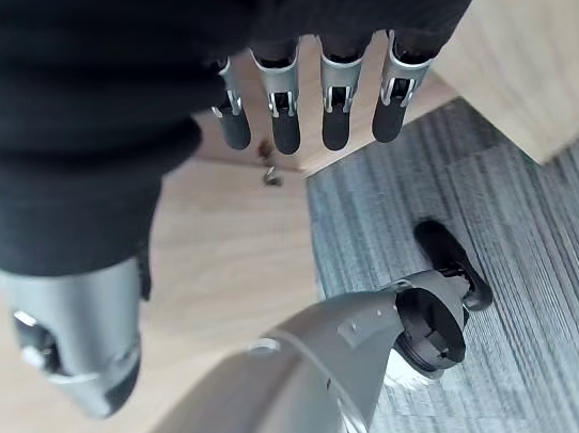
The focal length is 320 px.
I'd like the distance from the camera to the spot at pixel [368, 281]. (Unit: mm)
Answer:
744 millimetres
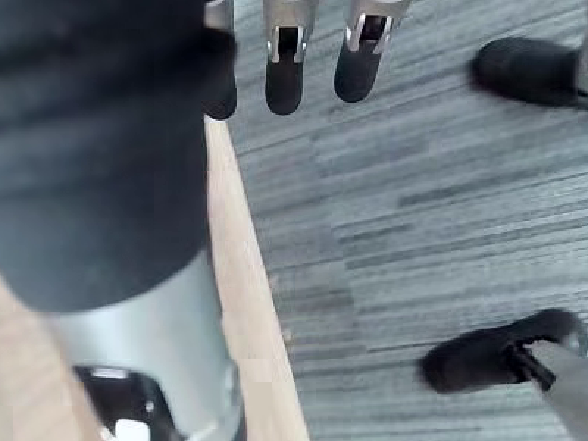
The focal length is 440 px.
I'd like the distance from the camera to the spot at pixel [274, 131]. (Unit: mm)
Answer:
637 millimetres
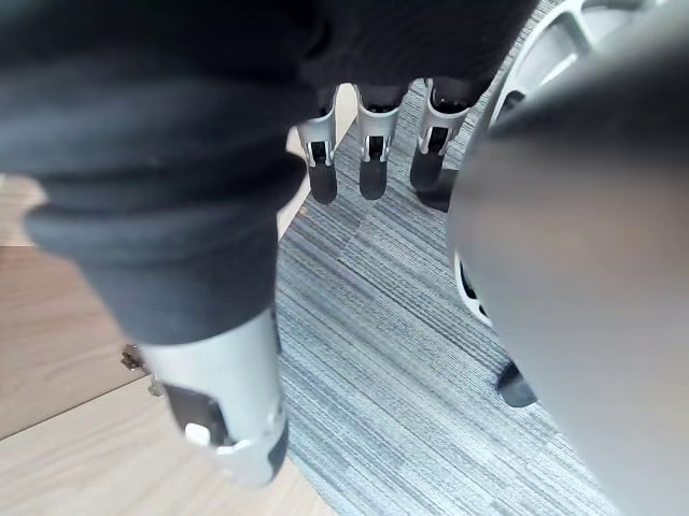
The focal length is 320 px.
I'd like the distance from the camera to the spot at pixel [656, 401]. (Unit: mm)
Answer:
65 millimetres
